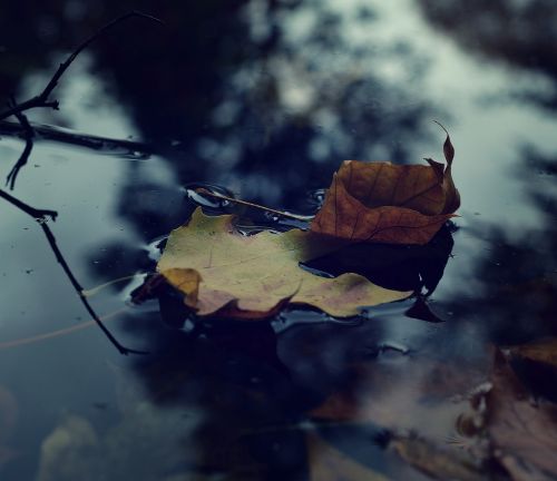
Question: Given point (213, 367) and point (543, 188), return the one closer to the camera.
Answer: Point (213, 367)

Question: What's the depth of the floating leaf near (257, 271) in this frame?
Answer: ~51 cm

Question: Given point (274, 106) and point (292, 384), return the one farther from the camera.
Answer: Point (274, 106)

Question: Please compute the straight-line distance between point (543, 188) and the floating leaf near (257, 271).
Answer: ~21 cm

